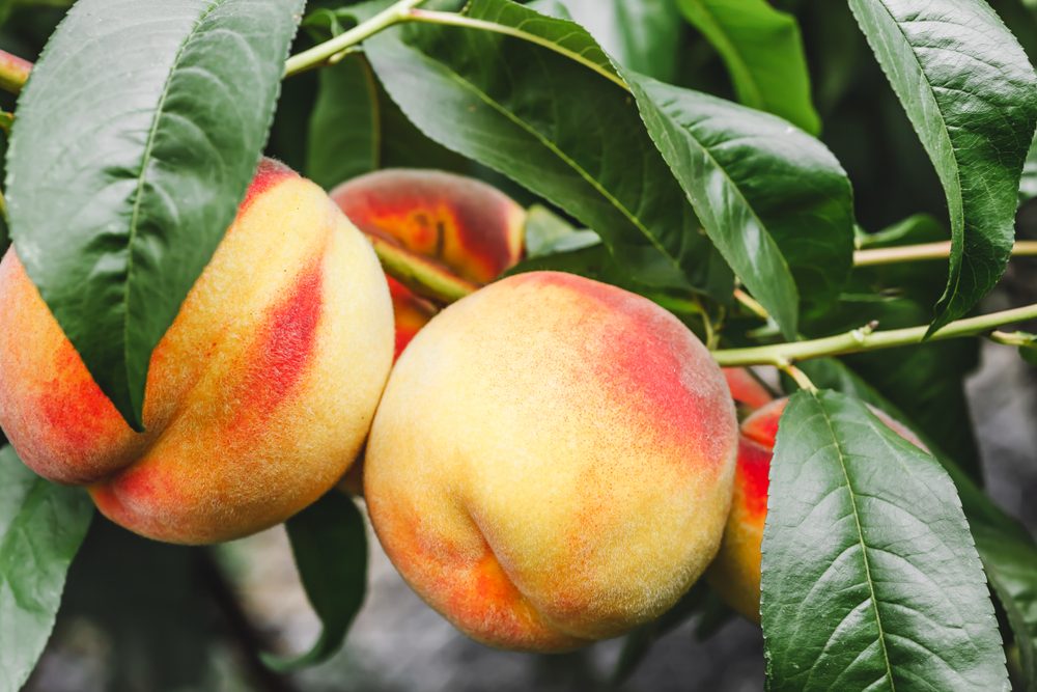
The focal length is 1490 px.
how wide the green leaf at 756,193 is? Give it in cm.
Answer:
I'd estimate 3.0 centimetres.
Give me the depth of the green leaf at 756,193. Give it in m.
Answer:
I'd estimate 0.312 metres.
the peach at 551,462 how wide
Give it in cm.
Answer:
About 7.1 centimetres across.
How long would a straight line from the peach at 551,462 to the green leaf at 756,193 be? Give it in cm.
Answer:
It's about 7.9 centimetres.
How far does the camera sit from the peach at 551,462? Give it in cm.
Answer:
Close to 27.3 centimetres.
